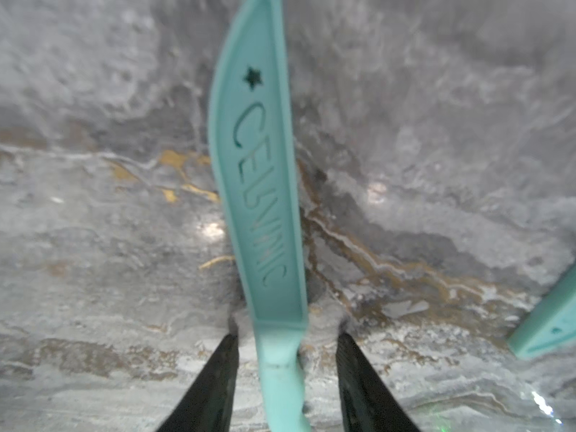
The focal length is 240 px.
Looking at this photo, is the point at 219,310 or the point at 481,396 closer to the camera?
the point at 219,310

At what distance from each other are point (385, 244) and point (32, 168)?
9.9 cm

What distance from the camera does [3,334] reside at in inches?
3.98

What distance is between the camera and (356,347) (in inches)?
3.35

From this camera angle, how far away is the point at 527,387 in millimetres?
116

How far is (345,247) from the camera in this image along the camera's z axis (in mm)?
75

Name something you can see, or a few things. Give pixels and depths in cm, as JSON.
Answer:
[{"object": "teal-blue fruit knife", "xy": [259, 195], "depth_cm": 6.1}]

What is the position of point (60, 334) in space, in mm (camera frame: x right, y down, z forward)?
(-93, 45, 100)

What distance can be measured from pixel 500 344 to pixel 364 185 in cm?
9.3

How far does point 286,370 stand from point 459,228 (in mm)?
76

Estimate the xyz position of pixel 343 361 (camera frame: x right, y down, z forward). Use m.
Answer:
(0.021, 0.050, 0.091)

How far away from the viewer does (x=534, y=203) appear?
0.07 meters

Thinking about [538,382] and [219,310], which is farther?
[538,382]

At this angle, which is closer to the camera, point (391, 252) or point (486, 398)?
point (391, 252)

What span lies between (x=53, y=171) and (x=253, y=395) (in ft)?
0.39

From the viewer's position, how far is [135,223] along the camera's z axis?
0.235ft

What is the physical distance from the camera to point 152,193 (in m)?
0.07

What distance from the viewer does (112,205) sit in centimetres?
6.9
